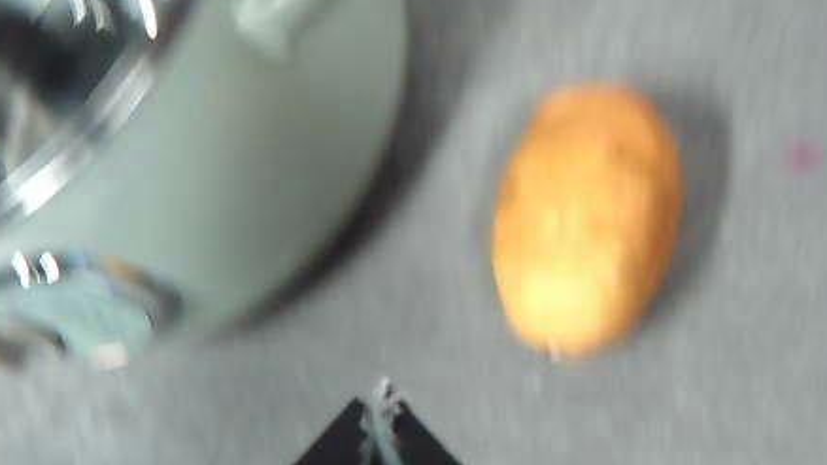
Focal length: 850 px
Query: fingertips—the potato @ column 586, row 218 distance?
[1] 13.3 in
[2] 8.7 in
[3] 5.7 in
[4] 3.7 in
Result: 3
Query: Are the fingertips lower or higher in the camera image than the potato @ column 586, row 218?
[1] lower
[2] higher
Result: 1
